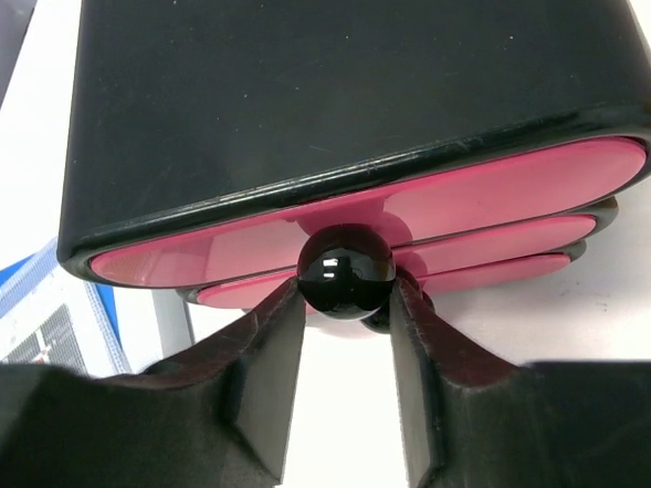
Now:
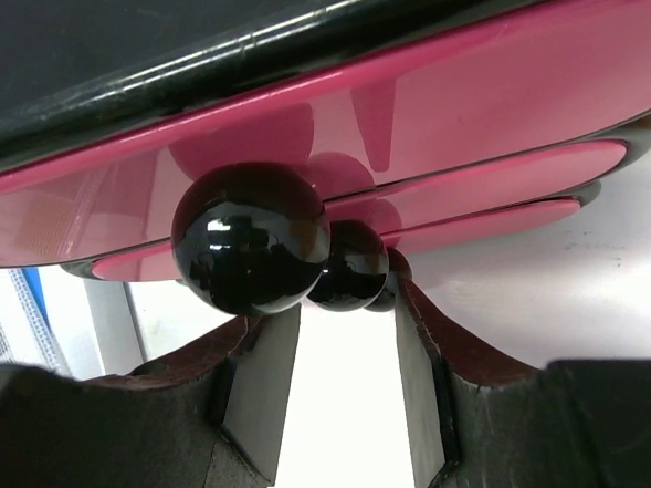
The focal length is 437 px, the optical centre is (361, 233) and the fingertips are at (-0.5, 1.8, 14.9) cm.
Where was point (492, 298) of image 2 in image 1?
[500, 334]
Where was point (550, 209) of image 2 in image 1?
[545, 262]
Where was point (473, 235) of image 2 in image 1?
[486, 280]
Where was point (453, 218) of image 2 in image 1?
[472, 265]
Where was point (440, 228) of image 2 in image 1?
[462, 273]
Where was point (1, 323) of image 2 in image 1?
[75, 333]
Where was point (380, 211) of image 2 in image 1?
[415, 261]
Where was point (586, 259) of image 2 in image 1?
[578, 304]
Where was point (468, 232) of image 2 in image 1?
[482, 278]
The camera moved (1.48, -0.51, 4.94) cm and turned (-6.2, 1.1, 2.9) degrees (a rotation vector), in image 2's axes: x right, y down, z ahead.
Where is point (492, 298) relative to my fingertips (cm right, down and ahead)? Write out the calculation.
Match in image 1: (500, 334)
Lens distortion: small
Without the rotation = (500, 334) rotated by (6.2, -1.1, -2.9) degrees = (492, 278)
Shift in y = 278 - 298 = -20 px
Pixels from centre = 278 - 233 = 45 px
Depth = (focal length · move down - pixels from centre · move ahead) / shift = (437 · (-0.51) - 45 · 4.94) / (-20) = (-222.87 - 222.3) / (-20) = -445.17 / (-20) = 22.3 cm
Right of the camera = (x - centre x) · depth / focal length = (492 - 361) · 22.3 / 437 = 6.7 cm
Down from the camera = (y - centre y) · depth / focal length = (298 - 233) · 22.3 / 437 = 3.3 cm
Offset = (right, down, depth) - fingertips = (6.7, 3.3, 22.3) - (-0.5, 1.8, 14.9) = (7.2, 1.5, 7.4) cm
Between the fingers? no
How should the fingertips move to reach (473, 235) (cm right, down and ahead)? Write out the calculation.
Match in image 1: (486, 280)
Lens distortion: small
Without the rotation = (486, 280) rotated by (6.2, -1.1, -2.9) degrees = (477, 226)
Shift in y = 226 - 235 = -9 px, too small to triangulate
Estimated depth ≈ 19.0 cm
Right of the camera = (x - centre x) · depth / focal length = (473 - 361) · 19.0 / 437 = 4.9 cm
Down from the camera = (y - centre y) · depth / focal length = (235 - 233) · 19.0 / 437 = 0.1 cm
Offset = (right, down, depth) - fingertips = (4.9, 0.1, 19.0) - (-0.5, 1.8, 14.9) = (5.4, -1.7, 4.1) cm
Between the fingers? no
